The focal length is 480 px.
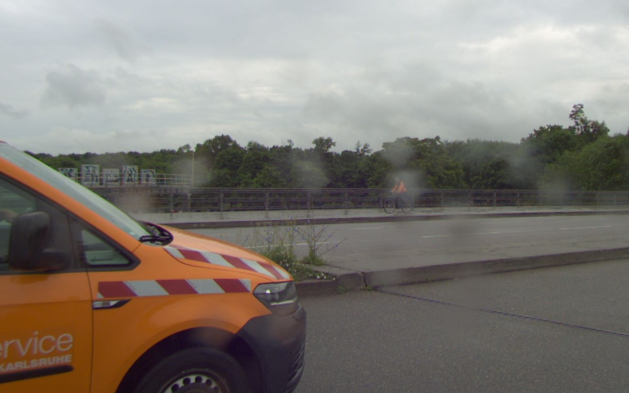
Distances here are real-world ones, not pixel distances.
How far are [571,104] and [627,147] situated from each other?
24.6 meters

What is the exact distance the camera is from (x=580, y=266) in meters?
7.30

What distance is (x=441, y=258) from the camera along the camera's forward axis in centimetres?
687

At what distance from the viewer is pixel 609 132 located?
5285 centimetres

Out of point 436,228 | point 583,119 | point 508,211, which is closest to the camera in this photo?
point 436,228

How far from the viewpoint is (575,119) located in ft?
210

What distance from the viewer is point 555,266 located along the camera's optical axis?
7.21 metres

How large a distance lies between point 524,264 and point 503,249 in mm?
368

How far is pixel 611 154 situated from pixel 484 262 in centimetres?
4444

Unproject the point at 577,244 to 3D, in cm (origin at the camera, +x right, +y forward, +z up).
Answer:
(468, 835, -82)

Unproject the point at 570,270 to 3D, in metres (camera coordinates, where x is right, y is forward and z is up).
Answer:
(3.78, 6.94, -1.04)

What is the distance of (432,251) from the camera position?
725 centimetres

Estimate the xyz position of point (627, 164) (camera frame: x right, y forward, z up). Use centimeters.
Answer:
(3394, 5015, 333)

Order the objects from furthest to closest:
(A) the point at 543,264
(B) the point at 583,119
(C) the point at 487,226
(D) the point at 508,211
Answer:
(B) the point at 583,119 > (D) the point at 508,211 > (C) the point at 487,226 > (A) the point at 543,264

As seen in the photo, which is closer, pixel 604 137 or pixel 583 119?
pixel 604 137

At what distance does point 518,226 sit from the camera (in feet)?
47.3

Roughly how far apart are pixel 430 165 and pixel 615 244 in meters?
70.4

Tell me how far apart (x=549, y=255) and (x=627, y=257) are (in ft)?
5.14

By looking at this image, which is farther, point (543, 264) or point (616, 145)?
point (616, 145)

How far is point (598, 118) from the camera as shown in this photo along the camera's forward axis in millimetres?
63967

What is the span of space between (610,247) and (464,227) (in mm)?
5371

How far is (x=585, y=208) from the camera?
1102 inches

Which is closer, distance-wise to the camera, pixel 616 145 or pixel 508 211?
pixel 508 211
